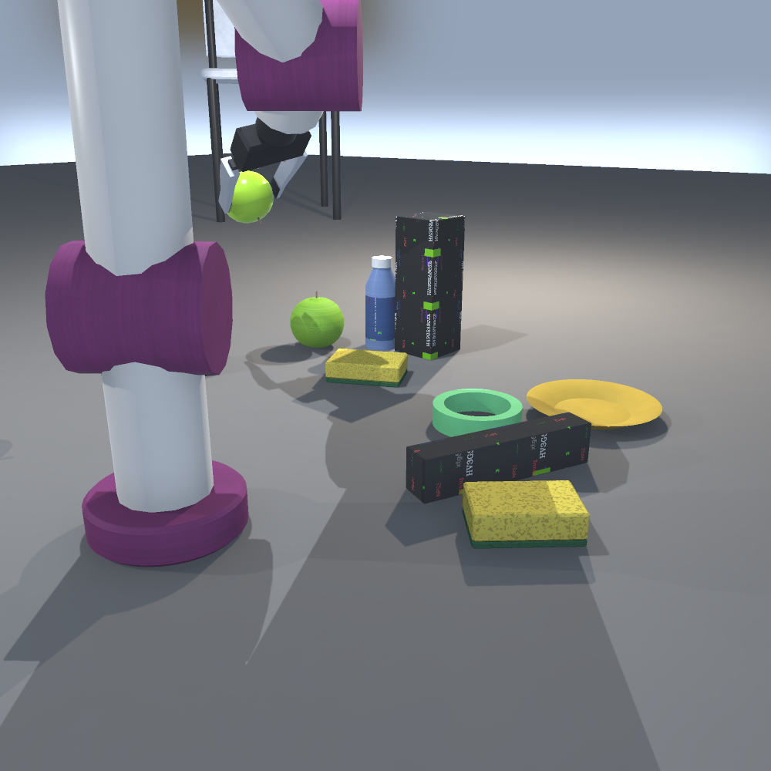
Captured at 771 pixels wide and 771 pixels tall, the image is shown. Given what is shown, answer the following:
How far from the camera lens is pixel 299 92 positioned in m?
0.709

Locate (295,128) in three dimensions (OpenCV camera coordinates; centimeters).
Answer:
(-9.2, -26.4, 77.7)

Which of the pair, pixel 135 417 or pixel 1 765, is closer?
pixel 1 765

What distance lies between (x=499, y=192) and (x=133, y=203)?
305.5 cm

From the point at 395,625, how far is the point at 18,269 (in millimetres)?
1508

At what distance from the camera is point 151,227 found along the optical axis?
1.757 ft

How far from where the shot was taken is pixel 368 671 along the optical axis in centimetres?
48.2

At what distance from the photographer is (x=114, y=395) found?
0.577 metres

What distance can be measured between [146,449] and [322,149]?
7.865 ft

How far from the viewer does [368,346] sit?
1143mm

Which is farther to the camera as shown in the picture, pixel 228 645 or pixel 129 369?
pixel 129 369

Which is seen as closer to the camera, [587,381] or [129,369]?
[129,369]

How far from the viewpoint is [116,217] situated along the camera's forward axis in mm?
528

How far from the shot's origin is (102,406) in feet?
3.000

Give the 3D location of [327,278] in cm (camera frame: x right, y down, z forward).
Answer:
(-12.5, -22.9, 162.4)

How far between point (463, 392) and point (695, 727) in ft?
1.652

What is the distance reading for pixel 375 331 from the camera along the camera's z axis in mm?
1125
